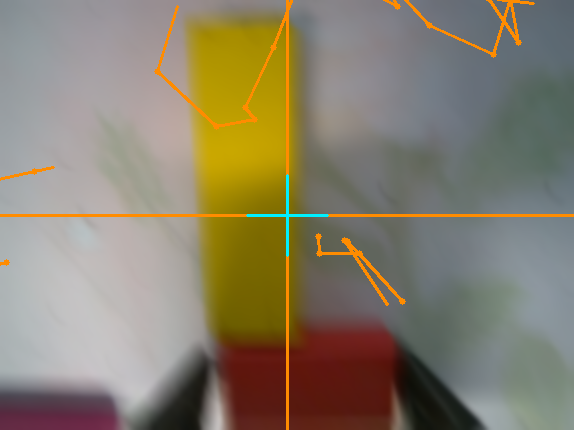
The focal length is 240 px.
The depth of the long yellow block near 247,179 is 0.075 m.
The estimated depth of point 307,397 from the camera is 0.078 m.
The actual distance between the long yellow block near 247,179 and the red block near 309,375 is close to 0.063 m.
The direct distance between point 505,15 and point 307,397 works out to 0.131 m.
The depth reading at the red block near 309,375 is 0.078 m.
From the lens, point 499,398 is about 0.091 m away.
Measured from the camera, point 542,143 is 0.079 m away.
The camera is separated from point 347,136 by 0.084 m.
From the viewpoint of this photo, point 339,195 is 0.087 m away.
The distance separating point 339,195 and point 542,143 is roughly 0.070 m.
